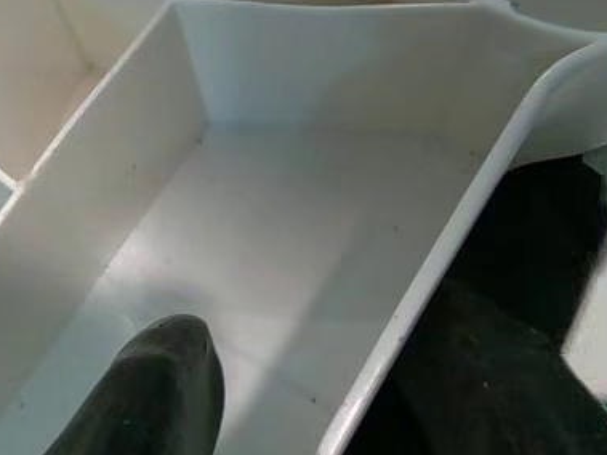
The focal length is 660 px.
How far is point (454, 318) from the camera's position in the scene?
81 mm

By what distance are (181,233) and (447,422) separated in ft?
0.252

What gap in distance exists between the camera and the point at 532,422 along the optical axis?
2.64 inches

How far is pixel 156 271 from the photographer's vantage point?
0.444 ft

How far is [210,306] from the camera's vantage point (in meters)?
0.130

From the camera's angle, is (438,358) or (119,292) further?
(119,292)

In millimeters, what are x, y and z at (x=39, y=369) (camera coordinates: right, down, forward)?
(-53, 29, 127)

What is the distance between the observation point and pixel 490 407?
2.78 inches

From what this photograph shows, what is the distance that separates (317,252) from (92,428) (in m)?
0.072

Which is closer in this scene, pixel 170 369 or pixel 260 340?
pixel 170 369

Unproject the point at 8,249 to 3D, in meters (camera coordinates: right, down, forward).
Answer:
(-0.052, 0.004, 0.112)

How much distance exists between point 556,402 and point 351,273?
6.4cm

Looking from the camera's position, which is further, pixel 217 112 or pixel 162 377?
pixel 217 112

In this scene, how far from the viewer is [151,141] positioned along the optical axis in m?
0.135

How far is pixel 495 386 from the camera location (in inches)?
2.78

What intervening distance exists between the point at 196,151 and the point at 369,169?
1.54 inches

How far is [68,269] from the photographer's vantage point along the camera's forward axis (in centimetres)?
12.5

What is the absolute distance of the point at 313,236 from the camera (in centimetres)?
13.3

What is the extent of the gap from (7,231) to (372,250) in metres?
0.068

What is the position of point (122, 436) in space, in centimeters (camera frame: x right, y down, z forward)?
(-1.8, 2.1, 6.4)
